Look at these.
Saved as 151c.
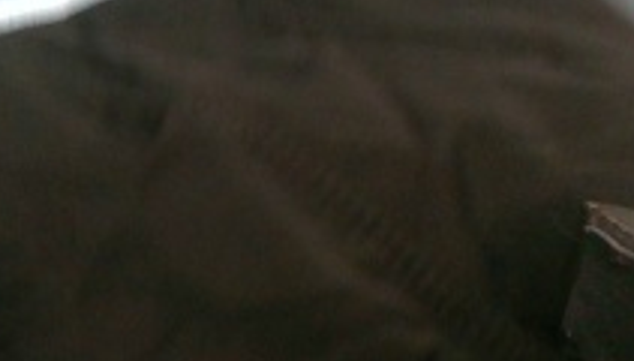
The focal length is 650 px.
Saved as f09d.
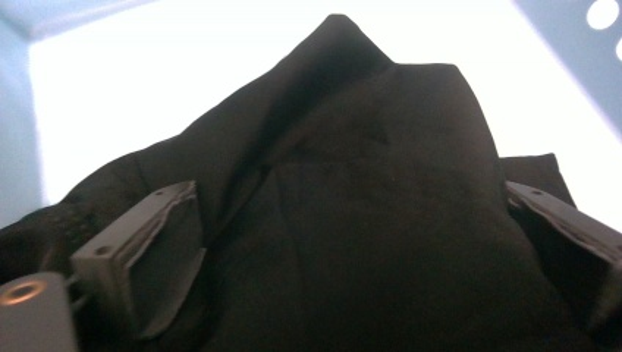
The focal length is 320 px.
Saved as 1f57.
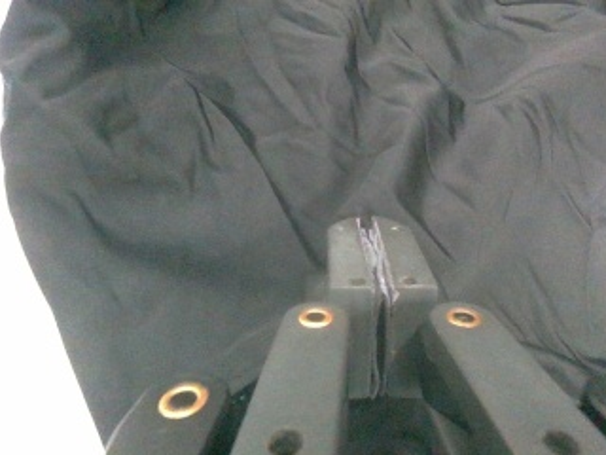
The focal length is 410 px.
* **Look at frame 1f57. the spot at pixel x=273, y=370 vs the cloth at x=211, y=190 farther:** the cloth at x=211, y=190
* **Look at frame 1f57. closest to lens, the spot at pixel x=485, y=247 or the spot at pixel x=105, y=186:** the spot at pixel x=105, y=186
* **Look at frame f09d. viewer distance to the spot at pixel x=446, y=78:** 11.9 cm
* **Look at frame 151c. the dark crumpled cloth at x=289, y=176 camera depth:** 11.9 cm
